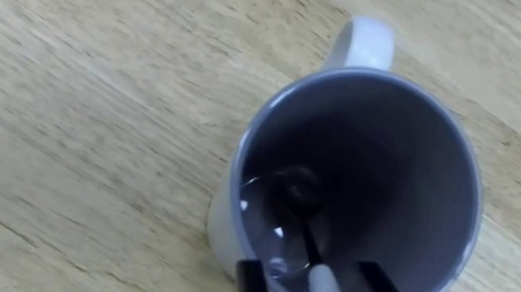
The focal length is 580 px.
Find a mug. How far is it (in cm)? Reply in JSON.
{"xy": [350, 128], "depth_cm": 23.3}
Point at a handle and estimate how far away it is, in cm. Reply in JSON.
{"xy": [364, 43], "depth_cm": 21.1}
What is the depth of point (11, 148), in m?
0.300
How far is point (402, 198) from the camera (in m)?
0.232
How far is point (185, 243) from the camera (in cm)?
30.7
